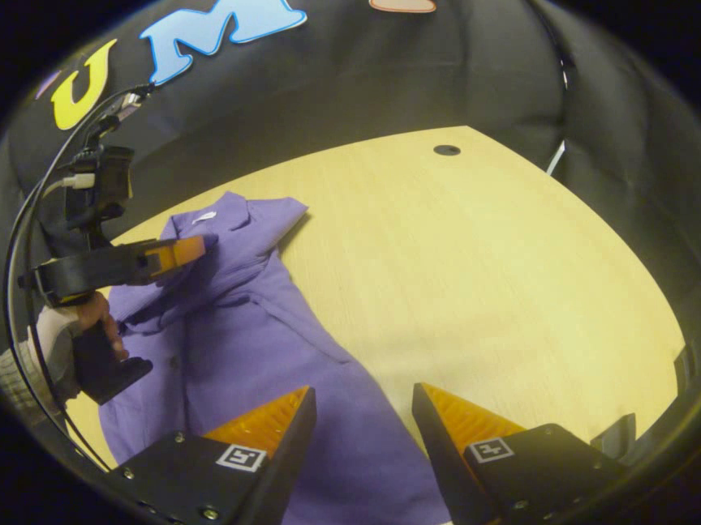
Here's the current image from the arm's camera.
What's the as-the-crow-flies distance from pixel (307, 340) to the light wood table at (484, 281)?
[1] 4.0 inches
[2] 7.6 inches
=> [2]
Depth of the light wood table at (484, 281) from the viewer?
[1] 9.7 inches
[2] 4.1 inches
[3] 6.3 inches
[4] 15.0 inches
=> [1]
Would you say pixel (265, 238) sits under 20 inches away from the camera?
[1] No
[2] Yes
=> [2]
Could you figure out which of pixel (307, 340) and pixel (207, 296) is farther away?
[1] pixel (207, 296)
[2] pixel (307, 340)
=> [1]
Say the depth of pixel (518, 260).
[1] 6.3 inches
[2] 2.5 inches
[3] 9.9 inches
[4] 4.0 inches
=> [3]
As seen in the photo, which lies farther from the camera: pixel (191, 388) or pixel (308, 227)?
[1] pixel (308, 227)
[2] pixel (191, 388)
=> [1]
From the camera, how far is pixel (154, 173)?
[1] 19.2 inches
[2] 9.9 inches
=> [1]
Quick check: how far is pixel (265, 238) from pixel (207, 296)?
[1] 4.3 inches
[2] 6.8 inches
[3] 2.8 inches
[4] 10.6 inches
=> [1]
